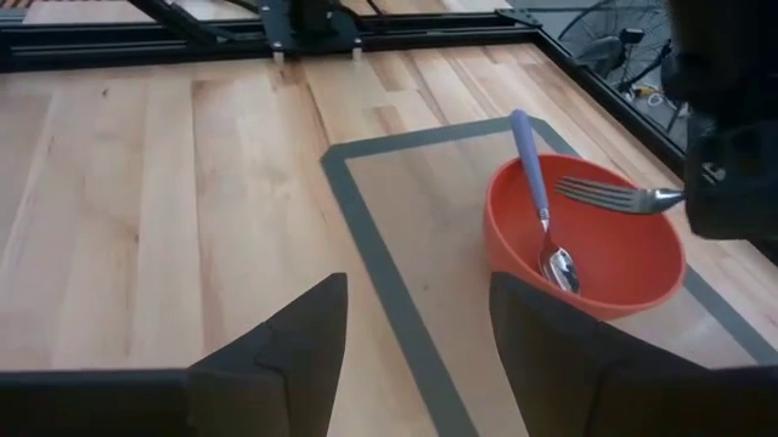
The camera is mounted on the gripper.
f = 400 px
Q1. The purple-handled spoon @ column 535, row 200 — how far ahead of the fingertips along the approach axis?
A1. 22.0cm

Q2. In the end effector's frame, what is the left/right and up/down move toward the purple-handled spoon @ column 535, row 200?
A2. right: 11.4cm; down: 4.4cm

